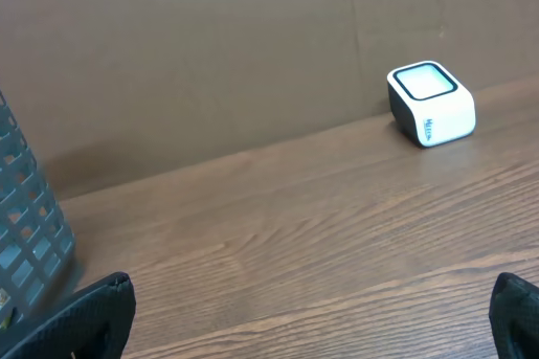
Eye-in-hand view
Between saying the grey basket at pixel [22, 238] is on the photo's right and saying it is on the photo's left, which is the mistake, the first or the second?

the first

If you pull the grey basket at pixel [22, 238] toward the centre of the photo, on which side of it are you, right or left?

right

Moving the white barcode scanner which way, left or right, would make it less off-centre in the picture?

left

